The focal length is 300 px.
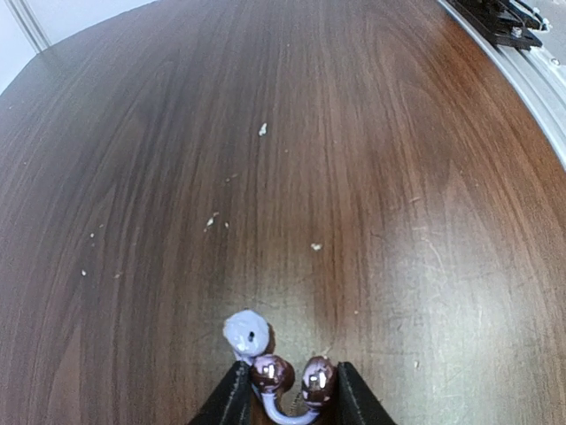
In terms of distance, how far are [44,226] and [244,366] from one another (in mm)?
162

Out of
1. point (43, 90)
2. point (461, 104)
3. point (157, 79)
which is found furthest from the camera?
point (43, 90)

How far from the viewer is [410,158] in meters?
0.139

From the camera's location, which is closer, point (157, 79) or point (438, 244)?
point (438, 244)

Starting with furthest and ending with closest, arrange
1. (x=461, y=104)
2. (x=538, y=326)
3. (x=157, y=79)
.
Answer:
(x=157, y=79) → (x=461, y=104) → (x=538, y=326)

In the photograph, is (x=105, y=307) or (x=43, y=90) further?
(x=43, y=90)

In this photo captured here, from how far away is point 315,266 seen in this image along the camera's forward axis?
0.117 metres

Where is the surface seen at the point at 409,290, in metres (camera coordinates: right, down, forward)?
(0.049, 0.030, 0.106)

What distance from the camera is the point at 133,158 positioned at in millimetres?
168

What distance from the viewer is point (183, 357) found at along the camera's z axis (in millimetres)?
104

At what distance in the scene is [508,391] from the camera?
7.7 cm

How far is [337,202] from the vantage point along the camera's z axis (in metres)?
0.131

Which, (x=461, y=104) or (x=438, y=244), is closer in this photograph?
(x=438, y=244)

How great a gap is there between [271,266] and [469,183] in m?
0.103

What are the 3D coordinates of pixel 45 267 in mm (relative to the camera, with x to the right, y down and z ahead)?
(-140, 31, 135)

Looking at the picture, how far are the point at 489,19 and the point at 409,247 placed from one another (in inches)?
10.53

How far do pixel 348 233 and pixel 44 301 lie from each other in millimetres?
165

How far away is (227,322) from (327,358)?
0.038 metres

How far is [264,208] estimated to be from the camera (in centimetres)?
13.5

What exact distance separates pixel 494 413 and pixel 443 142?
0.131 m

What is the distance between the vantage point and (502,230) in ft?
0.365

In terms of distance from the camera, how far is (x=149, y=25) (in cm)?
30.9

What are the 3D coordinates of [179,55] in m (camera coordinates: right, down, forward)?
(-0.094, -0.143, 0.235)
